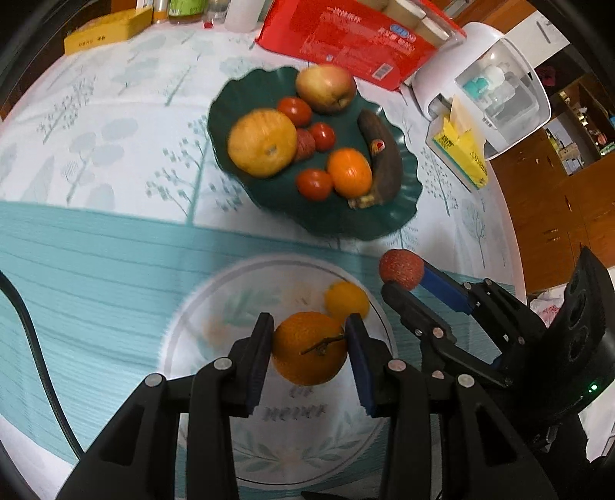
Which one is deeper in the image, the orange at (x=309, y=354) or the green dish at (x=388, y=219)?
the green dish
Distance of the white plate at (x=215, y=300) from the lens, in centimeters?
15.9 centimeters
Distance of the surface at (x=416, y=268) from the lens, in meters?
0.149 meters
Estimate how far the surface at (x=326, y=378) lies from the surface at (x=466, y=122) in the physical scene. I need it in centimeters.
44.9 centimeters
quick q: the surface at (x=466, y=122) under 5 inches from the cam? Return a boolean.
false
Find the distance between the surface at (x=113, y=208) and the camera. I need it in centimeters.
14.1 centimeters
